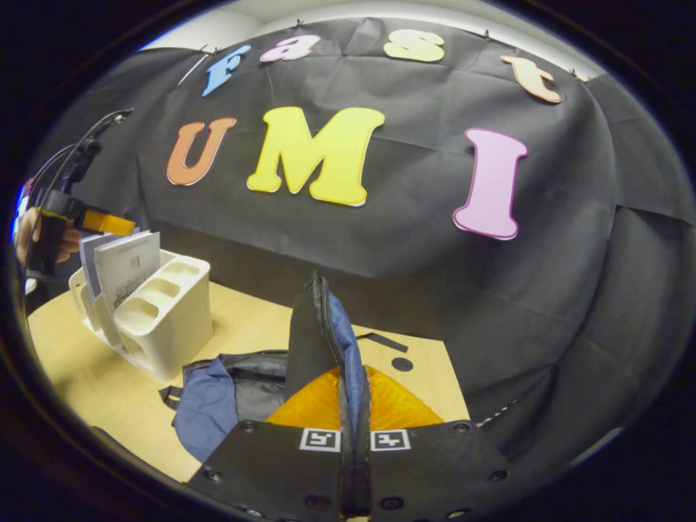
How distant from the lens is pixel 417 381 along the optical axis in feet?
1.52

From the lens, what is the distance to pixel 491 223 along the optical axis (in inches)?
17.95

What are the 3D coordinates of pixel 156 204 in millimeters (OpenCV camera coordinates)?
(-784, -291, 718)

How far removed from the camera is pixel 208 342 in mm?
452

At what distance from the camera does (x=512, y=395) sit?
1.699 feet

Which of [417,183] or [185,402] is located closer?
[185,402]

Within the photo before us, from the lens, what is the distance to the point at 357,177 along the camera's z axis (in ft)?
1.79

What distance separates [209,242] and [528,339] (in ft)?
3.38

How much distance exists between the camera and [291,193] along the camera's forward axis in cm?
59.5

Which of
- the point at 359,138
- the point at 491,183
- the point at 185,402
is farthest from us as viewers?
the point at 359,138

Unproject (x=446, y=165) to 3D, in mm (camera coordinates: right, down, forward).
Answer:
(224, -257, 480)

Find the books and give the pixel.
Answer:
[126, 268]

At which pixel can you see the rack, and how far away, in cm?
[177,319], 31.3 cm

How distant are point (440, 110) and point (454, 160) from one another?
174mm

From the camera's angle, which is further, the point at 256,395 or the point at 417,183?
the point at 417,183

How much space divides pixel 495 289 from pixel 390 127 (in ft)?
1.73

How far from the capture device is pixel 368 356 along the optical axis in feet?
1.78

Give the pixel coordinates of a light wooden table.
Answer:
(101, 384)

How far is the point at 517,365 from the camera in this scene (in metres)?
0.51

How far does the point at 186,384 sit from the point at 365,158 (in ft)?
2.17
